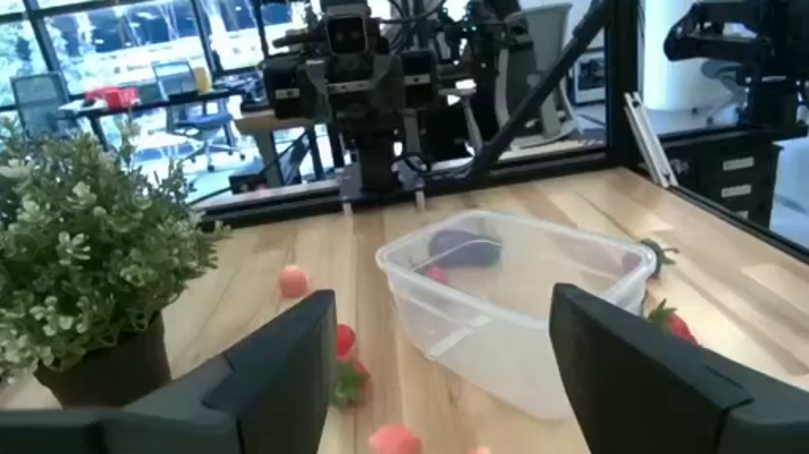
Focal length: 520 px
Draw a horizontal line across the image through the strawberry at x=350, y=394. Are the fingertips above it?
yes
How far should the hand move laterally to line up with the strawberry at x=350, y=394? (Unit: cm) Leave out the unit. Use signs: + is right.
-4.0
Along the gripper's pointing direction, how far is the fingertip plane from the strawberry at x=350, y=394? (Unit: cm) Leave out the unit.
19.6
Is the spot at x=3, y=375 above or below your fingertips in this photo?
below
